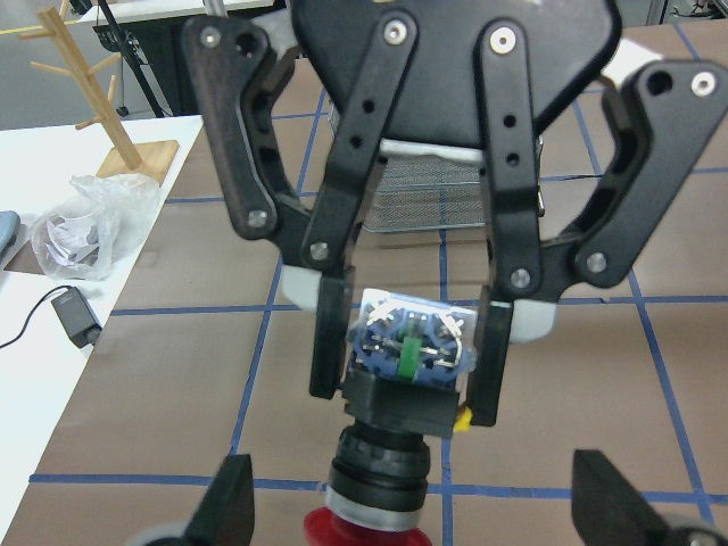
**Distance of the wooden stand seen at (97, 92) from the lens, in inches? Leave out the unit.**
38.6

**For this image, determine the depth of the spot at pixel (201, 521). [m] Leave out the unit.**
0.112

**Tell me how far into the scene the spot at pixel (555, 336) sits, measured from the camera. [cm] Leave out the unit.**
63.5

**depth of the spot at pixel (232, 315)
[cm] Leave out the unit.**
72.5

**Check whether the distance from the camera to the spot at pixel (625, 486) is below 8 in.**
Yes.

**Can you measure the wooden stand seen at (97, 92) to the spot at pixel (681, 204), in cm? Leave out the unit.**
100.7

